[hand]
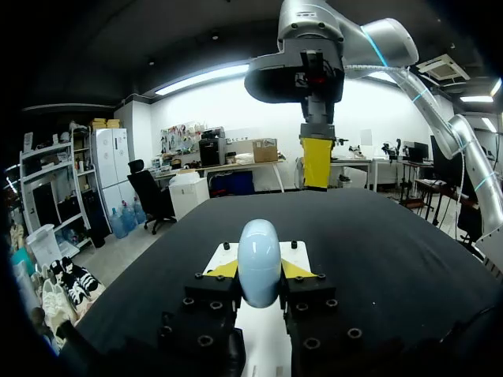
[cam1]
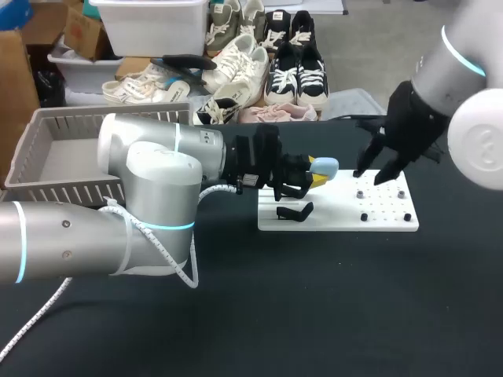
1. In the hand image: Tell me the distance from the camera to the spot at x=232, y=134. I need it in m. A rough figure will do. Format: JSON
{"result_m": 3.0}
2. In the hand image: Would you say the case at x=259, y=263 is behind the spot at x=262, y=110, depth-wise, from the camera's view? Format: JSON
{"result": false}
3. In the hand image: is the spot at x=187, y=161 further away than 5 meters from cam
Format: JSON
{"result": false}
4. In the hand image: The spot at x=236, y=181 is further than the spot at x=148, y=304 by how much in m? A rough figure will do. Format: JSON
{"result_m": 2.7}
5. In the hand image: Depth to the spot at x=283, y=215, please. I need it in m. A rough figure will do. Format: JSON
{"result_m": 0.4}
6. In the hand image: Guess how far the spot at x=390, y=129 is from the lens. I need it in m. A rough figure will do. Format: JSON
{"result_m": 2.4}
